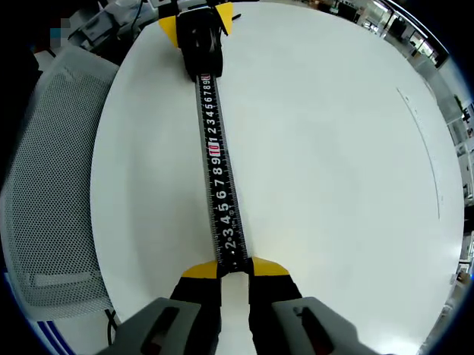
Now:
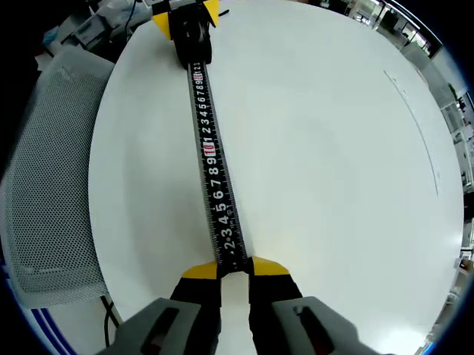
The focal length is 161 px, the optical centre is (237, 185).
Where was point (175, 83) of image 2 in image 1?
[182, 96]
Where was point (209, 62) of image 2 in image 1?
[219, 75]
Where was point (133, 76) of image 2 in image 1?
[137, 83]
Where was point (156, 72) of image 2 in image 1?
[162, 81]
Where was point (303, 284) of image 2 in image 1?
hidden
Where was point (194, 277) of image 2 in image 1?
on the gripper
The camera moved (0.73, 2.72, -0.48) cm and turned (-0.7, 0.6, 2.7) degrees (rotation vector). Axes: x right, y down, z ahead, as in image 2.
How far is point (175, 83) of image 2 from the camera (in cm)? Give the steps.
Match in image 1: (182, 96)
Lens distortion: too large to triangulate
Depth by eye ≈ 16.2 cm
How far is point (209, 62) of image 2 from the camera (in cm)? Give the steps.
Match in image 1: (219, 75)
Lens distortion: too large to triangulate
Depth by eye ≈ 16.1 cm
